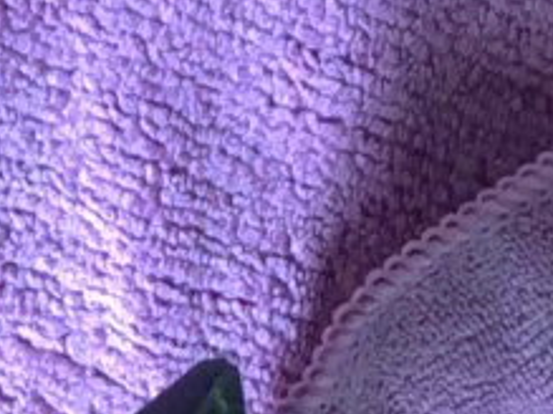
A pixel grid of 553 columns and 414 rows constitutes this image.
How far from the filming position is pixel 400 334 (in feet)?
0.386

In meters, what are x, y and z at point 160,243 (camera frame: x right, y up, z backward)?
(-0.016, -0.005, -0.122)

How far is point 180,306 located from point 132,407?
18 millimetres

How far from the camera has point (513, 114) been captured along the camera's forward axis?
11.3cm

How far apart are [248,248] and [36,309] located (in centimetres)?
3.2

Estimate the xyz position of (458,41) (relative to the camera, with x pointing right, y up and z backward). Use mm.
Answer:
(25, 23, -110)

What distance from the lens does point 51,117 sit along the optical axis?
0.120 meters

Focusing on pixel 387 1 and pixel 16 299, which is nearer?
pixel 387 1

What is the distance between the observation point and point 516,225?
0.366ft

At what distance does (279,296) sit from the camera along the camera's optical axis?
124 millimetres

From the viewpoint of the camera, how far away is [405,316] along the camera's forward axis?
117 mm

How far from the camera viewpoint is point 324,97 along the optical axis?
113 millimetres

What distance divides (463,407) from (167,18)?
0.069 m

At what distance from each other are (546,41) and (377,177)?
3.1cm

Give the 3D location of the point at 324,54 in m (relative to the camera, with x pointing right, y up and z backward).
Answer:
(0.007, 0.021, -0.112)

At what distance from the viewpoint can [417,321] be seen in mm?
117

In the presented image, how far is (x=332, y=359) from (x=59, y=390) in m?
0.041

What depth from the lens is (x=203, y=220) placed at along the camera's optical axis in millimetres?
122

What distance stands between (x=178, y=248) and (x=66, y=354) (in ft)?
0.080
